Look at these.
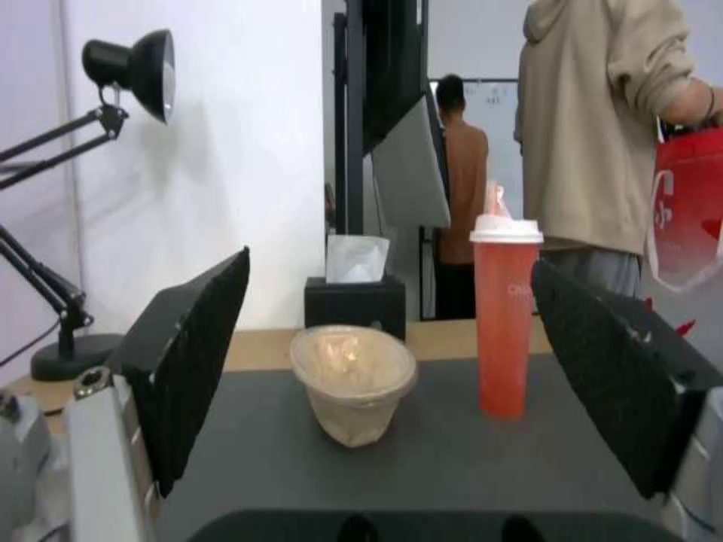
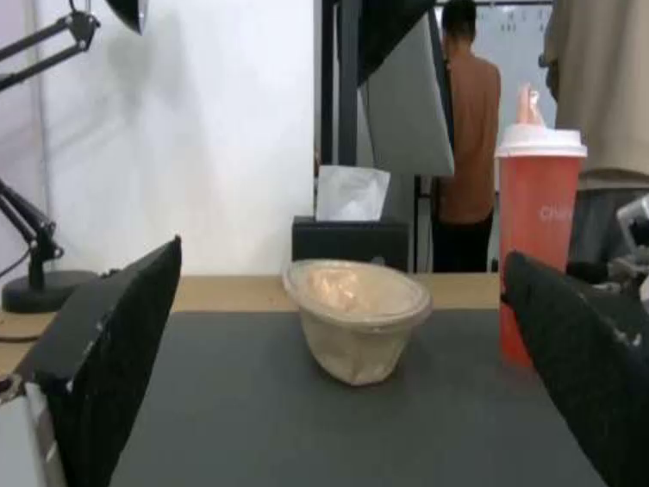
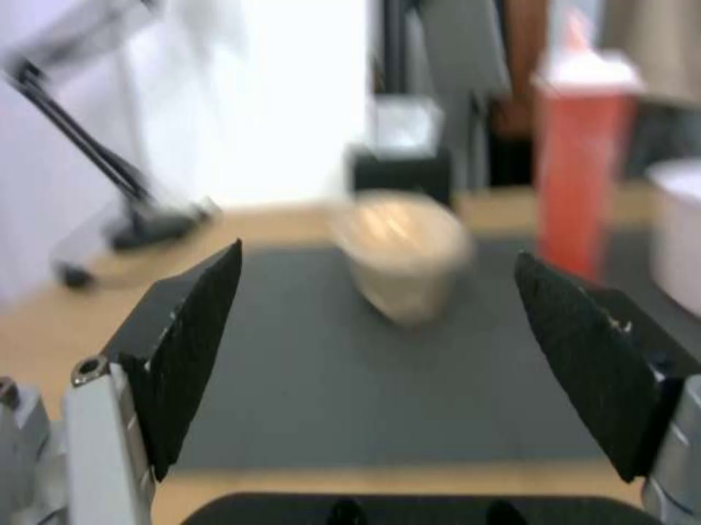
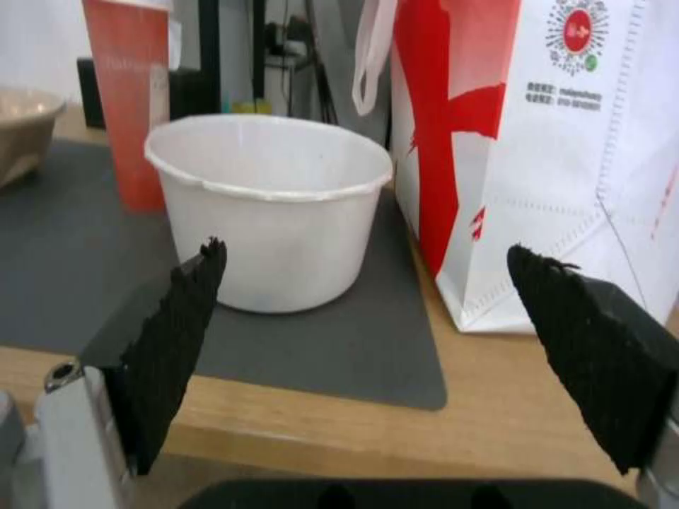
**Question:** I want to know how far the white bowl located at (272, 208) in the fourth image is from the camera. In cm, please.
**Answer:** Looks like 24.1 centimeters.

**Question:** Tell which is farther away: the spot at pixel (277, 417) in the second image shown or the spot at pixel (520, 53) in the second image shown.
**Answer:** The spot at pixel (520, 53) in the second image shown is deeper.

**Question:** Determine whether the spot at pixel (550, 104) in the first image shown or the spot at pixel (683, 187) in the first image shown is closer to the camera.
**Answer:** The spot at pixel (683, 187) in the first image shown is nearer the lens.

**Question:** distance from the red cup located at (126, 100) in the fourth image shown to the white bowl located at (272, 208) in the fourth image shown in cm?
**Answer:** 24.0 centimeters

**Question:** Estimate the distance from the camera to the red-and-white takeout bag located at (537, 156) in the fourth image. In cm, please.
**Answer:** About 25.5 centimeters.

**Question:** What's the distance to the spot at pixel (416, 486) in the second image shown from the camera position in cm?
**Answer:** 28.7 centimeters, roughly.

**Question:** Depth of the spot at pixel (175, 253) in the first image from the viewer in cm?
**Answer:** It's 80.6 centimeters away.

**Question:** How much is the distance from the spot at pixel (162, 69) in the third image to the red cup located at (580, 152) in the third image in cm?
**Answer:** Around 79.9 centimeters, point to point.

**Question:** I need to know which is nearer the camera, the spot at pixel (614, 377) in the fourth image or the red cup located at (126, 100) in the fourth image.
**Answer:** It's the spot at pixel (614, 377) in the fourth image.

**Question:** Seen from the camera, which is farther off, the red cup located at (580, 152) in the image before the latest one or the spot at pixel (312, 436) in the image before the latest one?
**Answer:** The red cup located at (580, 152) in the image before the latest one is the farther one.

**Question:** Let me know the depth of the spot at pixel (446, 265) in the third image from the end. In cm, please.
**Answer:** Roughly 225.9 centimeters.

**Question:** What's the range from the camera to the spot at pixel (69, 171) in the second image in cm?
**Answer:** I'd estimate 80.5 centimeters.

